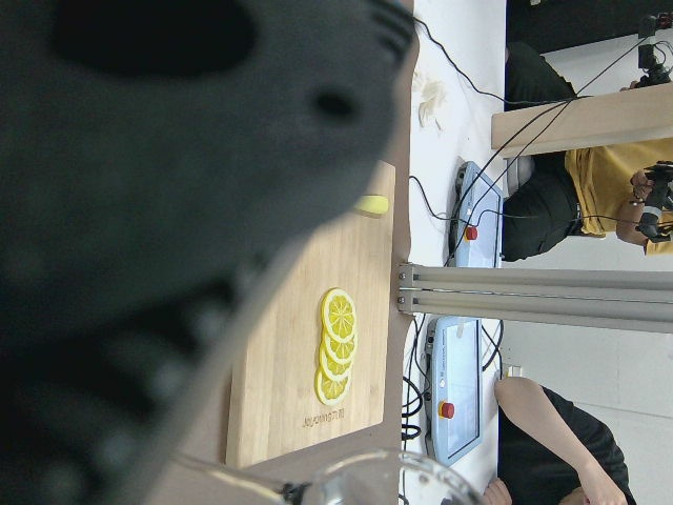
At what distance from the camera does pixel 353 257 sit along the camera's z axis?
56.3cm

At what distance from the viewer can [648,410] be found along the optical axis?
2103mm

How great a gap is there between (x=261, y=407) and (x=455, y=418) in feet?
2.172

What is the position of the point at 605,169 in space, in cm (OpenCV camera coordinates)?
(80.5, -24.4, 146.2)

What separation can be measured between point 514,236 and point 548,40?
140.1 cm

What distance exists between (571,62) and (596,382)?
1.517m

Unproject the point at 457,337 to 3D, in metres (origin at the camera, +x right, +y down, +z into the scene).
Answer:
(0.250, 0.180, 1.013)

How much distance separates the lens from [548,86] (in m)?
1.416

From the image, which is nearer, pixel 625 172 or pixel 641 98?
pixel 641 98

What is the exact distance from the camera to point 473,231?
1.025 m

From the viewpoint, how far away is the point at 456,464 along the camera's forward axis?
3.493 ft

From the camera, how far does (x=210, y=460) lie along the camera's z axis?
1.383 feet

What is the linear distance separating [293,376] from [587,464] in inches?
36.58

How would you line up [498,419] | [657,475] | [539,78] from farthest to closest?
[657,475]
[539,78]
[498,419]

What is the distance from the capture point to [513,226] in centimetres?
138.5

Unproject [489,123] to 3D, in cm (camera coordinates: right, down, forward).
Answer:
(38.7, -32.4, 124.0)

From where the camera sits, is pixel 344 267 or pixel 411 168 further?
pixel 411 168

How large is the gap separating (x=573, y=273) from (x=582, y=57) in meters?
2.201

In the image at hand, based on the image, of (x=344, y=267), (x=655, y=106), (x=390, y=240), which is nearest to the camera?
(x=344, y=267)

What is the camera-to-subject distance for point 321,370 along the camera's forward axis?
508 millimetres

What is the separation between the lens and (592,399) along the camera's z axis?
2235 millimetres

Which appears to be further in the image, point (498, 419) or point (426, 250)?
point (498, 419)

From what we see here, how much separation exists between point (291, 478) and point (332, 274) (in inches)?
8.52
